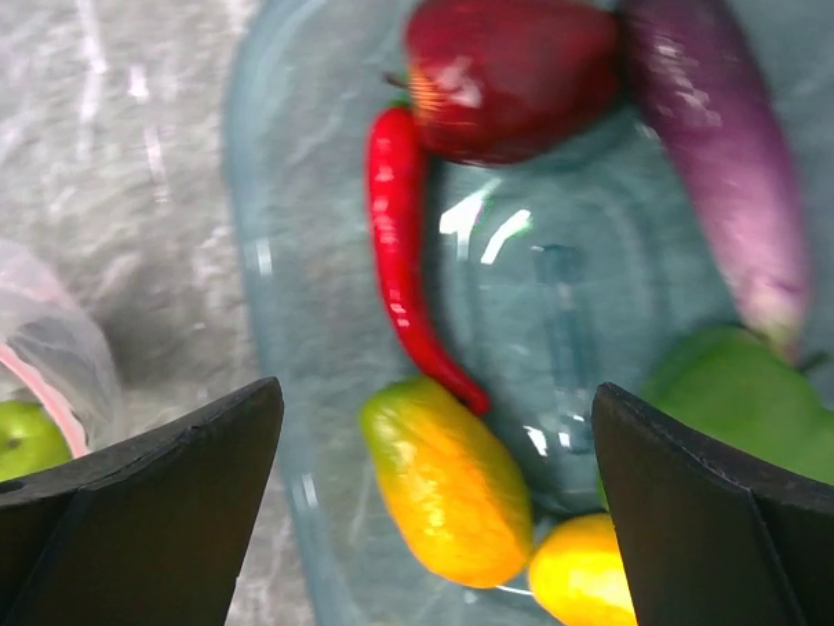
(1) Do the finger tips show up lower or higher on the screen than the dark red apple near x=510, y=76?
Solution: lower
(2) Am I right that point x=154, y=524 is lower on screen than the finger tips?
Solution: yes
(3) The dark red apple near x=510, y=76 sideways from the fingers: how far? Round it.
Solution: 0.03 metres to the right
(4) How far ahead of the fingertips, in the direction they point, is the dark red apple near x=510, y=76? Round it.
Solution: 0.12 metres
